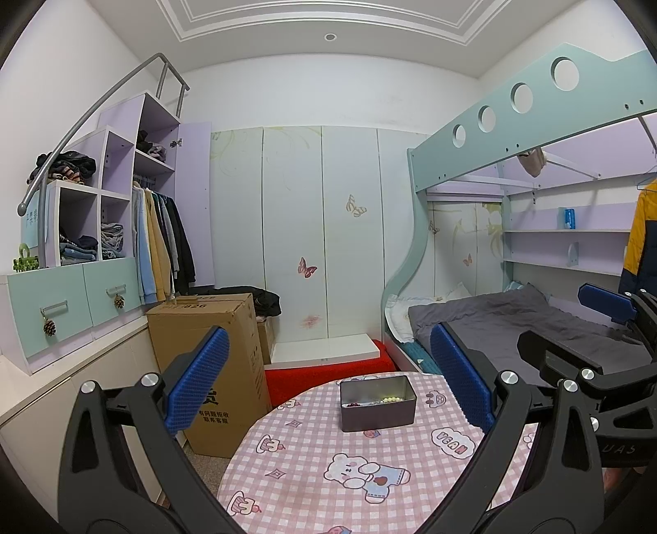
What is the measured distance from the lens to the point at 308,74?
1.573 meters

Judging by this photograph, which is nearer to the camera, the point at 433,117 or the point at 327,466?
the point at 327,466

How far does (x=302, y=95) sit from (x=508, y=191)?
1.790 m

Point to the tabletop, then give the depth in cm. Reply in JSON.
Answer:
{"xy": [312, 460], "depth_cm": 32.2}

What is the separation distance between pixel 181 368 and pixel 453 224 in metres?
1.915

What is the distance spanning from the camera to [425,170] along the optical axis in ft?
4.773

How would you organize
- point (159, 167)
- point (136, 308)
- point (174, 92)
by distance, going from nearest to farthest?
point (136, 308) < point (159, 167) < point (174, 92)

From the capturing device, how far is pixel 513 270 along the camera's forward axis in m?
1.757

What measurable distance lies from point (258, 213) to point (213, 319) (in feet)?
2.819

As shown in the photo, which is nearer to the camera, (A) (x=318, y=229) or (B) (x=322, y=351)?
(B) (x=322, y=351)

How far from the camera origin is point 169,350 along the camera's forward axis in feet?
2.820

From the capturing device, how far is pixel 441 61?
1.601m

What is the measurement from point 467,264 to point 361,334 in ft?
3.121

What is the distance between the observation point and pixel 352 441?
0.367m

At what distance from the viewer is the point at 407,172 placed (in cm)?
166.4

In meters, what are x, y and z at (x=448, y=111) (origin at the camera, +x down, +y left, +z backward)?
(-1.174, -0.984, -1.715)

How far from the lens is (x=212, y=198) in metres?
1.521

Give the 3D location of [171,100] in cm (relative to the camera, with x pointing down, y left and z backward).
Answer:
(-118.1, 122.6, -141.7)

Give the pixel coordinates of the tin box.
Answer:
(376, 401)
